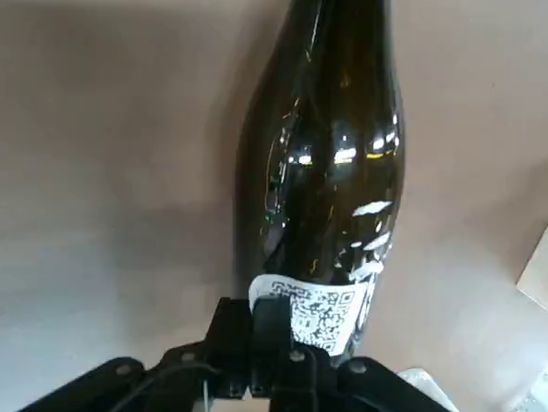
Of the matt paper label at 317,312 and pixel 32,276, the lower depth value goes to the matt paper label at 317,312.
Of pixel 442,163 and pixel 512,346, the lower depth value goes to pixel 442,163.
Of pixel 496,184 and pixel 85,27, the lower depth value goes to pixel 85,27.
